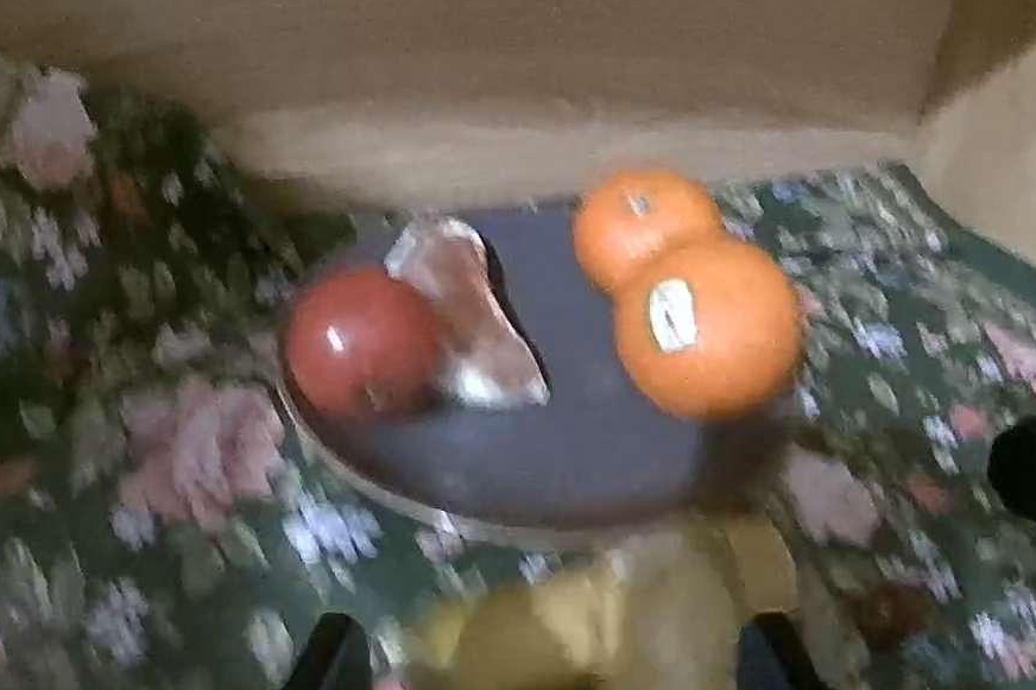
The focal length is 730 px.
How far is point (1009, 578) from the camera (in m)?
0.221
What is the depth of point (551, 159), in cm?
37.1
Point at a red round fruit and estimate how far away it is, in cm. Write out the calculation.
Position in the image: (360, 336)
Edges: (282, 345), (441, 335)
Apparent size = sqrt((441 - 282)^2 + (345 - 335)^2) = 159 px
Real size: about 4.9 cm
Distance = focal length * real size / apparent size = 730 * 4.9 / 159 = 22.5 cm
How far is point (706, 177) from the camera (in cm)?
41.3
